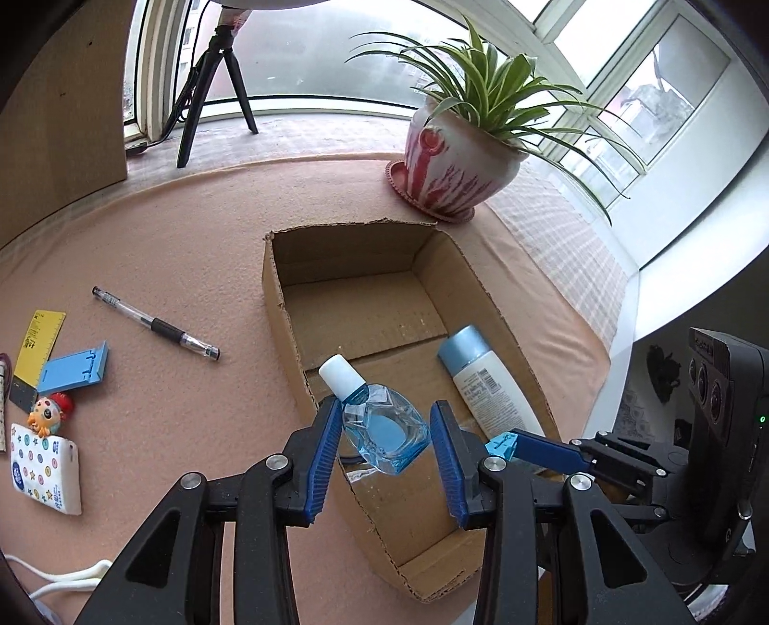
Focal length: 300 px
### What is the camera-relative position of the blue lid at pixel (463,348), in mm, with the axes x right, y down, z forward?
(64, 17, 241)

